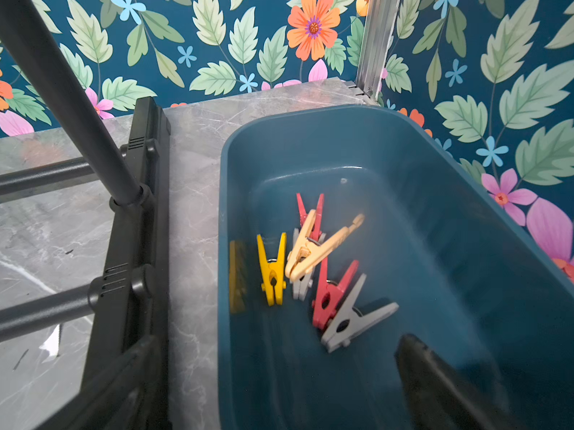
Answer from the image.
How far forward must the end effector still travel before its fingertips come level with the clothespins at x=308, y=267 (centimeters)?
Approx. 9.1 centimeters.
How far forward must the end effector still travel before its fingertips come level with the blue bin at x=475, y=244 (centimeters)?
Approx. 7.5 centimeters.
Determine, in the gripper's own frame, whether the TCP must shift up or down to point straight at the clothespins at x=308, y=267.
It's down in the gripper's frame.
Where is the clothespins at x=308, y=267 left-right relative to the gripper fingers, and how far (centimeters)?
It's 2.8 centimeters right.
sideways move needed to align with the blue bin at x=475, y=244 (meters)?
Looks like 0.136 meters right.
